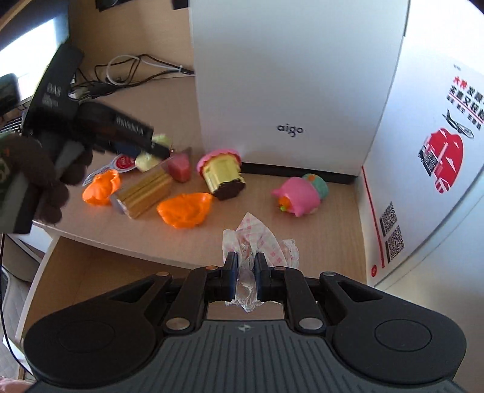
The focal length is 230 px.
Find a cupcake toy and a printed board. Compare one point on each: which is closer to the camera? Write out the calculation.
Cupcake toy: at (222, 174), depth ≈ 24.8 cm
Printed board: at (430, 151), depth ≈ 12.2 cm
Compare the depths: 12.2 < 24.8
Closer: printed board
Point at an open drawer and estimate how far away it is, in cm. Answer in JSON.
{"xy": [91, 269], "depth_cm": 32.5}
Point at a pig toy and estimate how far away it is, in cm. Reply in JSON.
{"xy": [298, 196], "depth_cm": 24.0}
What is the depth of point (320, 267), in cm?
21.7
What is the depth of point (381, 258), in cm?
18.4
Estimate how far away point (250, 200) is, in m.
0.275
